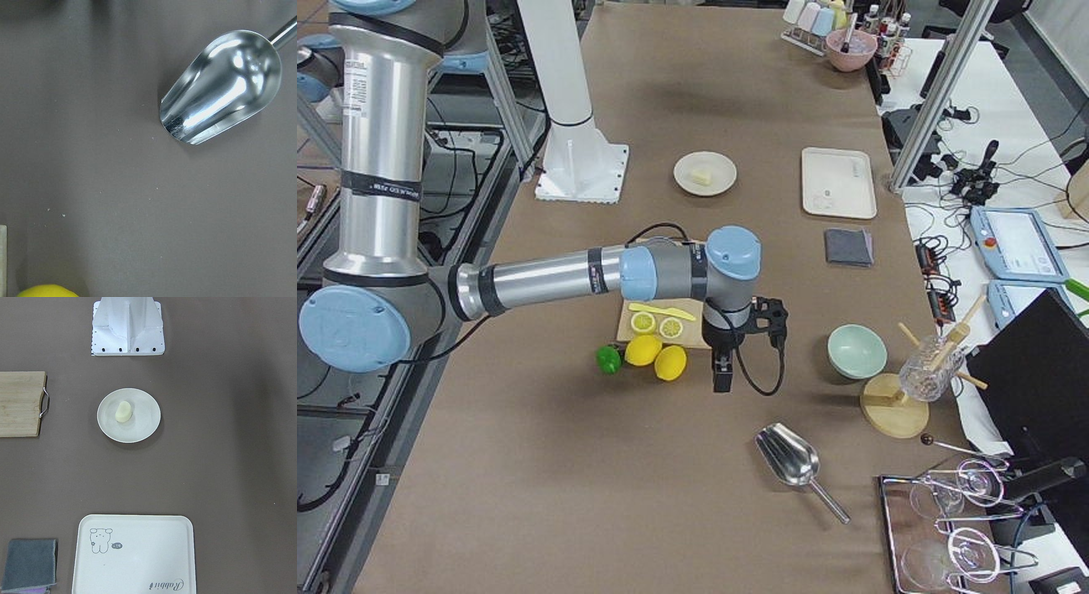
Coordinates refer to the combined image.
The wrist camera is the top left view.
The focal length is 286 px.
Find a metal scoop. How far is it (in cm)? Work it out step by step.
Pixel: (222, 86)
Edge pixels: (221, 35), (277, 91)
Size in the image = √((277 - 221)² + (91 - 35)²) = 79 px
Actual size ≈ 9.2 cm
Depth = focal length · actual size / size in the image = 286 · 9.2 / 79 = 33.3 cm
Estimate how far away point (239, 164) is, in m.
0.37
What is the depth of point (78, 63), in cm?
34.6
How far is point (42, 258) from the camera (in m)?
0.35
